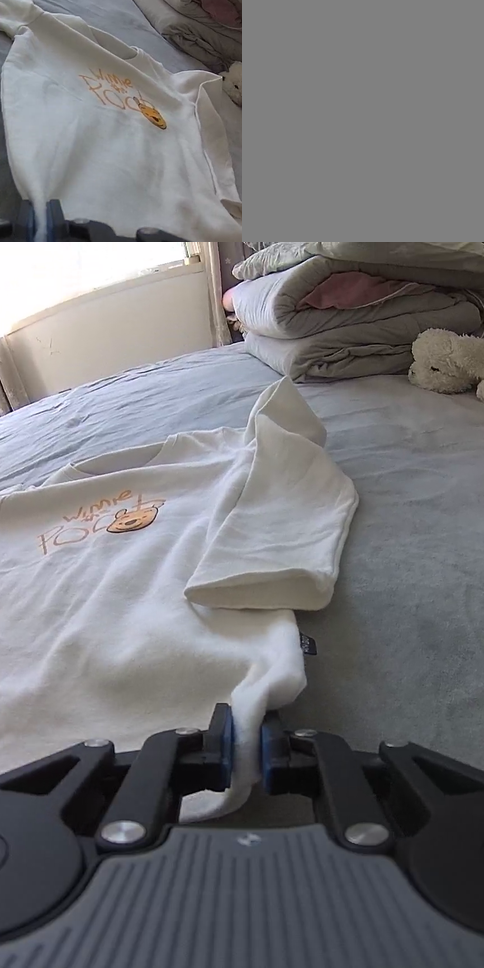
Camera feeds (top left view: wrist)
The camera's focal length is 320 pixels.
<question>Estimate the real-world distance between the spot at pixel (x=236, y=174) and the spot at pixel (x=184, y=185). Report lengths in inches. Number only.</question>
<answer>9.4</answer>
<question>Under 9.8 inches from the camera, the spot at pixel (x=184, y=185)? (yes/no)</question>
<answer>no</answer>
<question>How far away from the viewer does the spot at pixel (x=98, y=14) sit in inches? Number only.</question>
<answer>25.8</answer>
